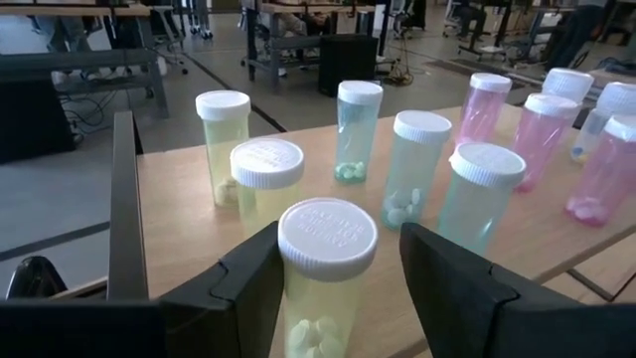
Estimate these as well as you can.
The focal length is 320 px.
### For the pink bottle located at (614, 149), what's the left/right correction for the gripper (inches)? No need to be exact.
6 right

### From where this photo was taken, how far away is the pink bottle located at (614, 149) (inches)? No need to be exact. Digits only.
7

